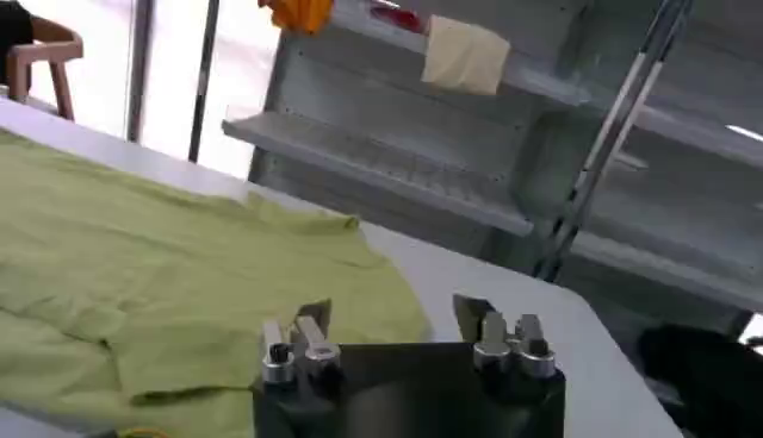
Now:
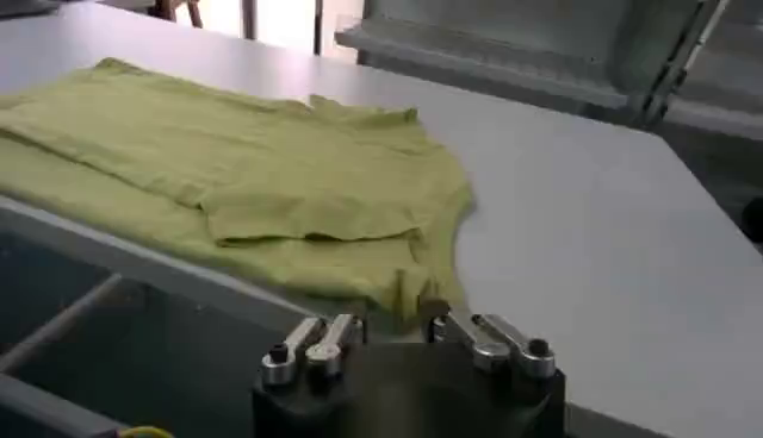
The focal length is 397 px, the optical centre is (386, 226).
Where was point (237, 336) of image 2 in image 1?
out of view
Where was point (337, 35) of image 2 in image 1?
[228, 126]
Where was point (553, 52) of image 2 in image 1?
[460, 169]
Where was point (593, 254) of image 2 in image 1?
out of view
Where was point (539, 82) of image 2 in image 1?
[446, 201]
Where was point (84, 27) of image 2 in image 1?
out of view
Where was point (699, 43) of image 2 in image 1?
[598, 183]
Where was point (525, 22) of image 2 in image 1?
[433, 136]
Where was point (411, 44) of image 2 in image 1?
[312, 145]
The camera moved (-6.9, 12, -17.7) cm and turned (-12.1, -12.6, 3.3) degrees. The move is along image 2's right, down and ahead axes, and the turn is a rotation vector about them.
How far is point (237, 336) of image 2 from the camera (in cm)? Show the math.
Same point in image 1: out of view, so can't triangulate
Depth ≈ 107.3 cm
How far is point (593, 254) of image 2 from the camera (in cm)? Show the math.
Same point in image 1: out of view, so can't triangulate
Depth ≈ 36.3 cm
